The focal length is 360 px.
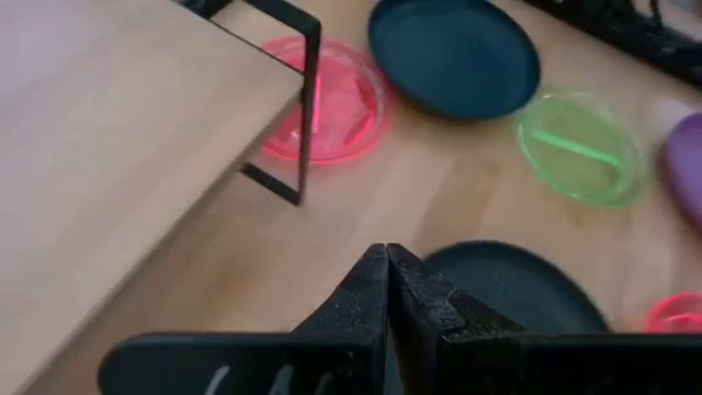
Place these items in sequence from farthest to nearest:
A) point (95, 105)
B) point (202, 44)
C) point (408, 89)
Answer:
point (408, 89) > point (202, 44) > point (95, 105)

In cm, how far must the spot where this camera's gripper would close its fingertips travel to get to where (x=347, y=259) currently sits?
18.4

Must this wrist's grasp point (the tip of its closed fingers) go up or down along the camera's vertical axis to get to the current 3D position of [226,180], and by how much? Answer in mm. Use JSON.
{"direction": "up", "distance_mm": 28}

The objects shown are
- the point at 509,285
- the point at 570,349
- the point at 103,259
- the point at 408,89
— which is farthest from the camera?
the point at 408,89

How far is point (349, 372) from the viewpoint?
0.036m

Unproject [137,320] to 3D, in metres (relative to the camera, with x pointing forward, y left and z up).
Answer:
(0.244, 0.150, -0.083)

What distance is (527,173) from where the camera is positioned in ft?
1.187

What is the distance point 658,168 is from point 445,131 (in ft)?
0.835

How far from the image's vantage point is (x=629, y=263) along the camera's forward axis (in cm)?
33.6

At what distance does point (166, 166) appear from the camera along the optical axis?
0.142 m

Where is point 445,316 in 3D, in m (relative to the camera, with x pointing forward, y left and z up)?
(0.062, -0.016, -0.020)

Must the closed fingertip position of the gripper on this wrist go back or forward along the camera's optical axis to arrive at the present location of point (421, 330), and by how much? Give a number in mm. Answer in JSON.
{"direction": "back", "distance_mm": 42}

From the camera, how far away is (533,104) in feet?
1.334

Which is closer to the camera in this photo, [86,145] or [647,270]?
[86,145]

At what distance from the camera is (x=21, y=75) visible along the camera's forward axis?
14.7 centimetres

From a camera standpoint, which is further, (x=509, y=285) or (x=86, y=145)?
(x=509, y=285)

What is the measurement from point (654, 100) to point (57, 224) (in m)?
0.603

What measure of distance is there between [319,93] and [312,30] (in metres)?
0.219

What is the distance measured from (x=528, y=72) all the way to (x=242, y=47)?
340 millimetres

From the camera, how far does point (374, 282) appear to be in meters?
0.077

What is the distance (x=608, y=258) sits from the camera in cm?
33.5

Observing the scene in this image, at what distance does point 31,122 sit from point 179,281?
151 mm

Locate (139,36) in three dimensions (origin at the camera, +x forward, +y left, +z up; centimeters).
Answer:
(16.6, 10.1, 7.7)

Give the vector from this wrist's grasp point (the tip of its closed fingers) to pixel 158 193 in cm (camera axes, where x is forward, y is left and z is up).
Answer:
(2.7, 8.6, 2.2)

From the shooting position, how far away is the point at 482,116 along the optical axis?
0.355m

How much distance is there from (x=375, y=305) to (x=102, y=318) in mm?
108

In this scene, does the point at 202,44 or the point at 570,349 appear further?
the point at 202,44
